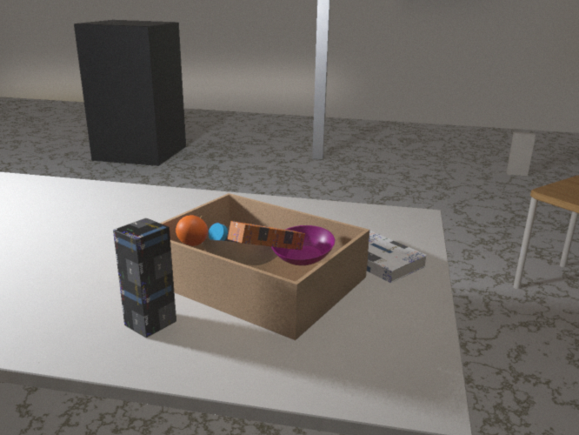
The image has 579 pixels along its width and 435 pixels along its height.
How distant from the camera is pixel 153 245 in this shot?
3.240 ft

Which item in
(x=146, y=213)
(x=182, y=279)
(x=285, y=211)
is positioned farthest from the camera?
(x=146, y=213)

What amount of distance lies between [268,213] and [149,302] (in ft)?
1.419

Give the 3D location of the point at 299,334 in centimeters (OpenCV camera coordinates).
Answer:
(1.9, 22.1, 103.9)

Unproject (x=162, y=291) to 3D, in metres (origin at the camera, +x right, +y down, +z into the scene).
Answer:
(-0.238, 0.139, 1.033)

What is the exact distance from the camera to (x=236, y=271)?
1.061 m

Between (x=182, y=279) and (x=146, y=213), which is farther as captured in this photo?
(x=146, y=213)

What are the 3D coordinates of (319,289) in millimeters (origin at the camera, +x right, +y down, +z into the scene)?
(58, 139, 1069)

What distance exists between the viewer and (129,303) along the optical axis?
40.60 inches

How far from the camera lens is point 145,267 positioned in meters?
0.986

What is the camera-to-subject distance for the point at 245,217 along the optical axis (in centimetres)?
140.3

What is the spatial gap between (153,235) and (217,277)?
0.573 ft

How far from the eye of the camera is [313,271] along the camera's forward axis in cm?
103.0

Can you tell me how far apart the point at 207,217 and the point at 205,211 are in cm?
1.9

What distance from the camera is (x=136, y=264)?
976mm

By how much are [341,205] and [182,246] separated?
679 millimetres

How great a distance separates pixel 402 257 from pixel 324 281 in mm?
294

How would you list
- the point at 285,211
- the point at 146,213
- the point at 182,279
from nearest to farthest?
the point at 182,279
the point at 285,211
the point at 146,213

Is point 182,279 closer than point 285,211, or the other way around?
point 182,279

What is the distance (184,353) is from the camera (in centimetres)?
98.9

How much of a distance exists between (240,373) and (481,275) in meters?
1.904

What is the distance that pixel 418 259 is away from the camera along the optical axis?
4.235 ft
